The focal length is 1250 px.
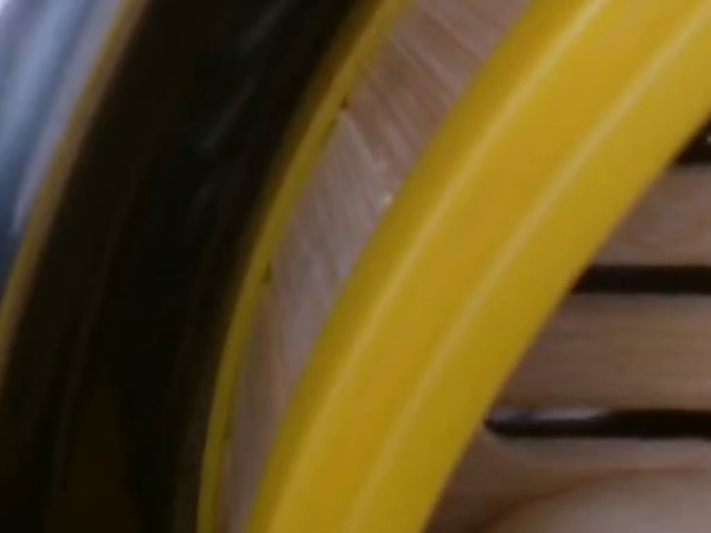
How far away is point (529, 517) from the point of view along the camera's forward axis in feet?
0.35

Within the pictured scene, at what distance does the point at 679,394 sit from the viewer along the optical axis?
0.11 m

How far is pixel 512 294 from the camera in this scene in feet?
0.23

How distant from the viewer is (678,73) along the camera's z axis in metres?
0.07

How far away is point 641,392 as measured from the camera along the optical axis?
0.352 ft

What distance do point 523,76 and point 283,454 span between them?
0.085ft

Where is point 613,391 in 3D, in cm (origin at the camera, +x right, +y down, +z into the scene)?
(2.1, 1.0, 10.7)

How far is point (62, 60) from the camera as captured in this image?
0.262 ft

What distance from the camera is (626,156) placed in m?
0.07

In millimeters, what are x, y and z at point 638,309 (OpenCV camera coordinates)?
(22, 4, 105)

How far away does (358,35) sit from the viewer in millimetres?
102

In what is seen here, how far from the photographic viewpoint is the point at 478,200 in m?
0.07

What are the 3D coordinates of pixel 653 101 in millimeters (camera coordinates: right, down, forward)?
(15, -8, 66)

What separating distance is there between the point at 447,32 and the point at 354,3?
0.01 m

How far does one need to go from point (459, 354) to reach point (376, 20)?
0.04 m
